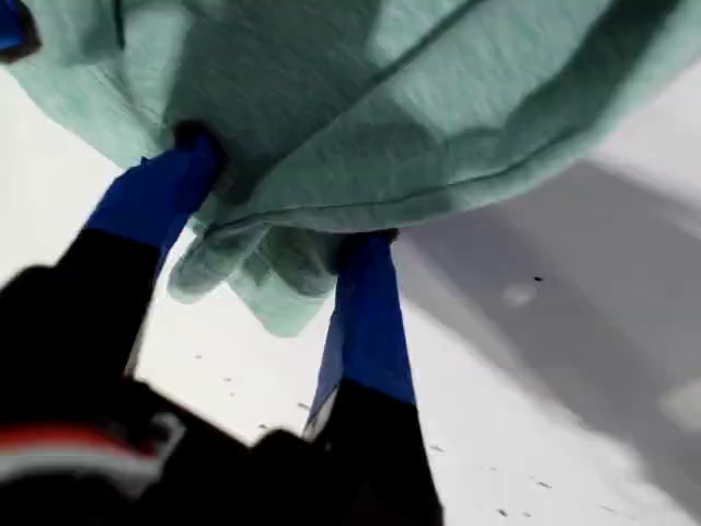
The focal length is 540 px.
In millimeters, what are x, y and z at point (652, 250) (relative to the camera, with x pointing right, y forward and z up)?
(69, 122, 3)

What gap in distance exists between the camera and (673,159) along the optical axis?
10.8 centimetres

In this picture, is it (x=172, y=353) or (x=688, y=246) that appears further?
(x=172, y=353)

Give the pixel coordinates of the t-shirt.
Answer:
[460, 99]

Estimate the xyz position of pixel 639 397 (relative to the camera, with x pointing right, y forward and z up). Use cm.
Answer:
(8.3, 15.5, -3.8)

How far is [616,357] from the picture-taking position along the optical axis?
14.7 centimetres

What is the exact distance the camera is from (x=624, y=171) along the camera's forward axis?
11.2 centimetres

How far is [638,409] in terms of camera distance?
0.519 ft

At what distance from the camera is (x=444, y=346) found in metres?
0.166

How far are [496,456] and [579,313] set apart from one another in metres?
0.079

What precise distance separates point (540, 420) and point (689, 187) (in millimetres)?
93

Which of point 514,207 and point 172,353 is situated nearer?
point 514,207

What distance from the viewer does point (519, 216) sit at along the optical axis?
0.415 ft

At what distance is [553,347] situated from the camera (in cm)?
15.2

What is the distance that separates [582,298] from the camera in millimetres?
137

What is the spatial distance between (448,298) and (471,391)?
4.2 cm

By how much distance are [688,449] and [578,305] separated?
0.219 ft

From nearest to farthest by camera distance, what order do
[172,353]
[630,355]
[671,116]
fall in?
[671,116] < [630,355] < [172,353]
